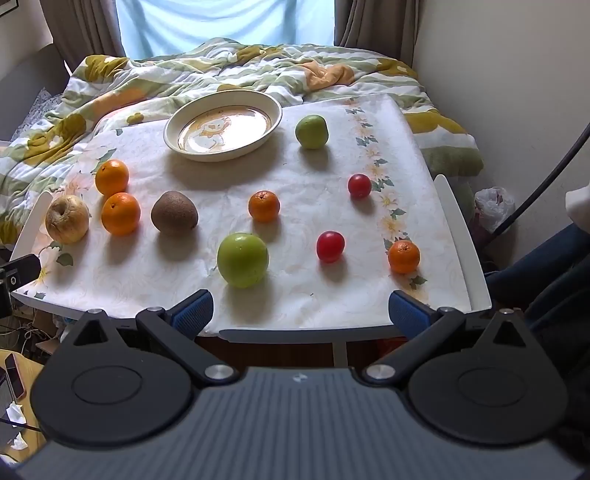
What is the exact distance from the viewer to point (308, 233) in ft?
1.021

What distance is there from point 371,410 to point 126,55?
1.849 meters

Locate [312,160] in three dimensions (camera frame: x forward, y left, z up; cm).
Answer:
(38.4, -2.0, 9.3)

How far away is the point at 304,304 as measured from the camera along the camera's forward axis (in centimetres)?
26.1

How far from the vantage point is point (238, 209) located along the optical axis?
33.1 cm

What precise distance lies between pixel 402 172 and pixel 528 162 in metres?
0.540

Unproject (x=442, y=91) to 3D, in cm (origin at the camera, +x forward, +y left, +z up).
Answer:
(96.2, -61.9, 58.0)

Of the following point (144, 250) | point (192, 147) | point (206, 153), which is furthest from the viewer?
point (192, 147)

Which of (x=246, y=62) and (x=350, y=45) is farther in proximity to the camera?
(x=350, y=45)

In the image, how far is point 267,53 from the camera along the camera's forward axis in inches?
41.66

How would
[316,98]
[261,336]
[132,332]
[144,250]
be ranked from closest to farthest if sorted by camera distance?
[132,332] < [261,336] < [144,250] < [316,98]

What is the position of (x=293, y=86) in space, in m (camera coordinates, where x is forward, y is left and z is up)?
(0.799, 0.016, 0.447)

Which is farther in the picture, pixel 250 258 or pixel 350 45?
pixel 350 45

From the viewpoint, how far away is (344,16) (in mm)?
1113

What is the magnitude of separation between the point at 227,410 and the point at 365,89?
3.302 feet

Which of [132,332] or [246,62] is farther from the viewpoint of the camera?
[246,62]

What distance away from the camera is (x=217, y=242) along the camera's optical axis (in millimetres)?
304

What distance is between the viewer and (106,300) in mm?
254

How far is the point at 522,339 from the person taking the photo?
0.057m

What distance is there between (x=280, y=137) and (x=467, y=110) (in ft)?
2.704

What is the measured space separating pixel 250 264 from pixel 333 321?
9.5 cm

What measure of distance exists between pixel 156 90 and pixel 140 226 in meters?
0.817

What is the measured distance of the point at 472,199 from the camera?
0.665m
